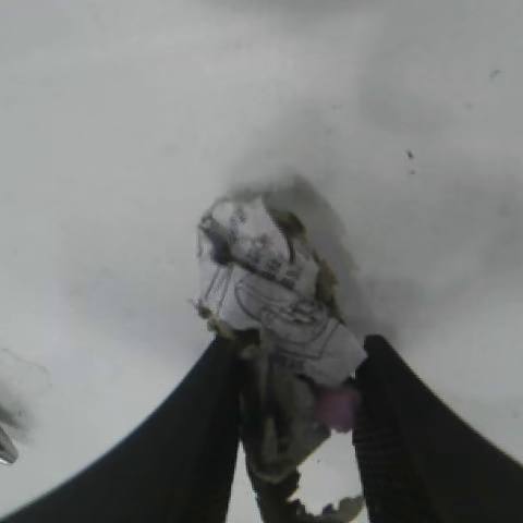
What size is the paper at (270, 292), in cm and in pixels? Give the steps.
Actual size ≈ 4.2 cm
Opposite edges: (201, 222), (349, 374)
Size in pixels = √((349 - 201)² + (374 - 222)²) = 212 px
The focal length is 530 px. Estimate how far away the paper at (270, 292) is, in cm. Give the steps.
Depth = focal length · actual size / size in pixels = 530 · 4.2 / 212 = 10.5 cm
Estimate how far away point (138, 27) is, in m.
0.10
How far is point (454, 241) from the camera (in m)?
0.11
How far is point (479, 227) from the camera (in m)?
0.11
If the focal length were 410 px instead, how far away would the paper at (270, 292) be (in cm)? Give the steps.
Depth = focal length · actual size / size in pixels = 410 · 4.2 / 212 = 8.1 cm
